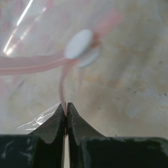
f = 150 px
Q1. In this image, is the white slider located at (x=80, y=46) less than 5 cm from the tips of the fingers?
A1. No.

